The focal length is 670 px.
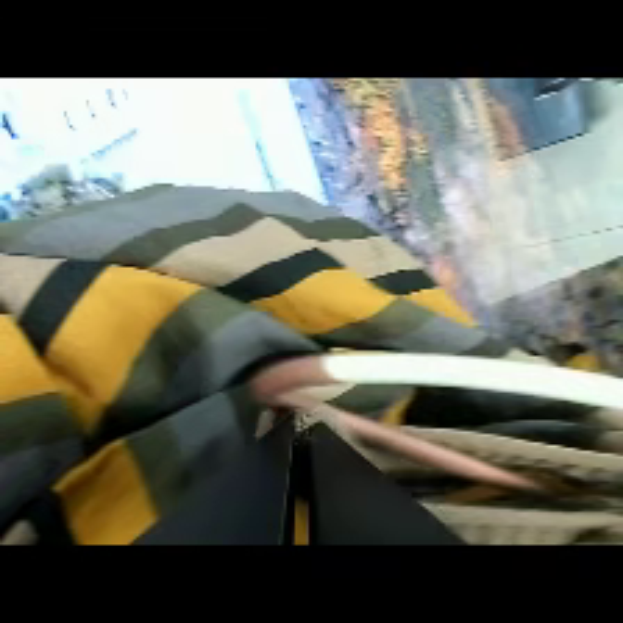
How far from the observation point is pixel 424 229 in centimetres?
44.0

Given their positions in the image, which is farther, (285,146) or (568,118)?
(568,118)

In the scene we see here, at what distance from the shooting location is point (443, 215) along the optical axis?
456mm

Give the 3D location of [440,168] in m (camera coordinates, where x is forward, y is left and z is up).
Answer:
(0.459, -0.103, 0.106)

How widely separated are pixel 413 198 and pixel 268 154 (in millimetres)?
122

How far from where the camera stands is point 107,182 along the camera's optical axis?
0.953 feet

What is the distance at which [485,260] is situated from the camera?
0.48 meters

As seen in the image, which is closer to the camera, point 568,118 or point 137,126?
point 137,126

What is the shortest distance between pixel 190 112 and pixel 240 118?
0.101ft

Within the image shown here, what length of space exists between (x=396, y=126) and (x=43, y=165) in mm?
240

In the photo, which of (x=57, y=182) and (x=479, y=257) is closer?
(x=57, y=182)

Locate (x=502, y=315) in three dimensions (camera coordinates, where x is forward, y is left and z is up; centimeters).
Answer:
(49.2, -15.6, 0.5)

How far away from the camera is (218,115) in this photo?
336 millimetres

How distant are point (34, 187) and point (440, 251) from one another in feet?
0.89

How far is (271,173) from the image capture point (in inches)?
13.98

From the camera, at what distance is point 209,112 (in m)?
0.33

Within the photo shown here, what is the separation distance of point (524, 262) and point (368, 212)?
7.06 inches

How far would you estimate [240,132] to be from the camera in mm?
344

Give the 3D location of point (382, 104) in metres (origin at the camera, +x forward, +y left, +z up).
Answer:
(0.423, -0.058, 0.139)

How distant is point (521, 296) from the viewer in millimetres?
514

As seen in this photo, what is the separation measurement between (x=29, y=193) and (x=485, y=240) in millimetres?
330
